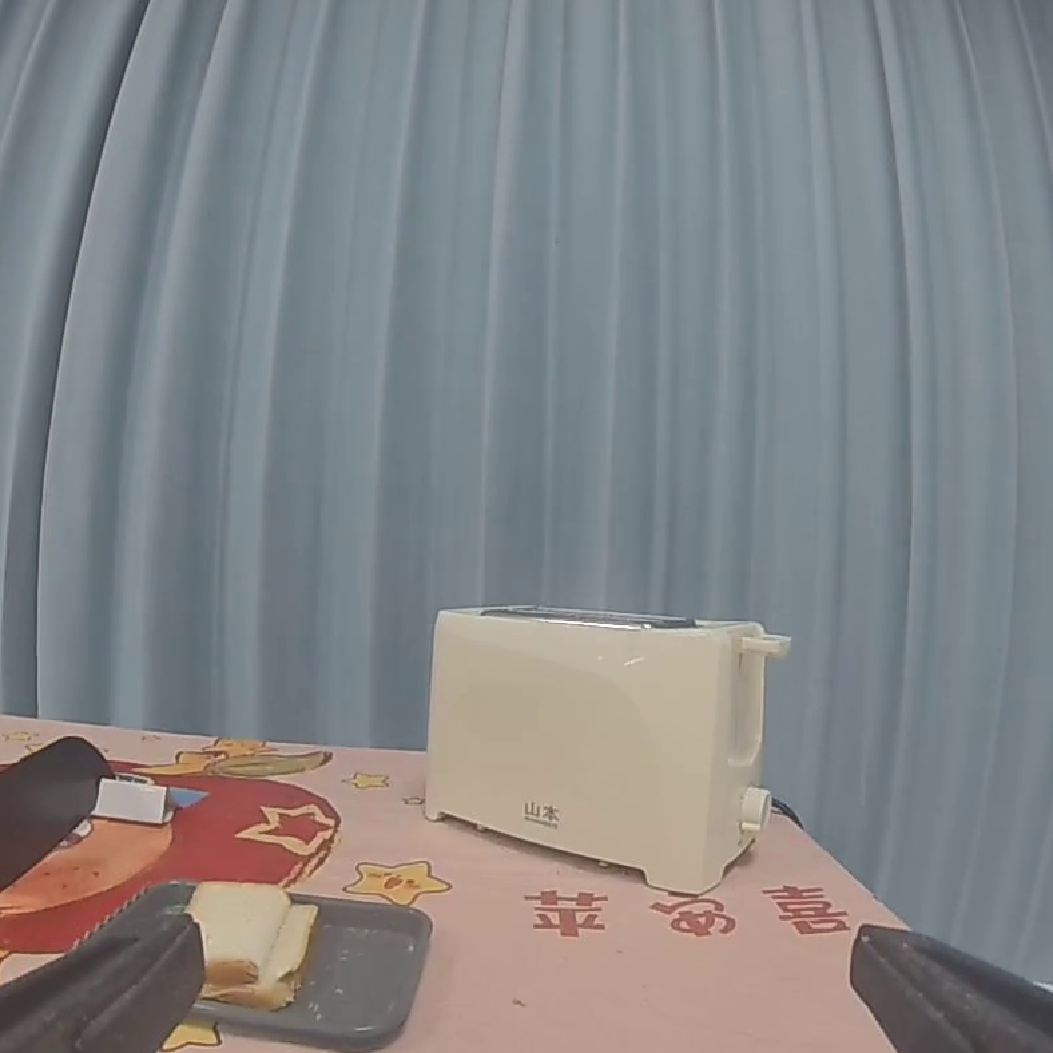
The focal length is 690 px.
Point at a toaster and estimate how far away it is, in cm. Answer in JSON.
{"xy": [608, 738], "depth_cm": 41.9}
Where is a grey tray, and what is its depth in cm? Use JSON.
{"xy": [368, 945], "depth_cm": 32.0}
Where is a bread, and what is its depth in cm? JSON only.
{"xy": [253, 930], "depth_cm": 28.2}
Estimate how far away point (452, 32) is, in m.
1.143
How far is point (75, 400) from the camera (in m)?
1.122
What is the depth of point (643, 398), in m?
1.164
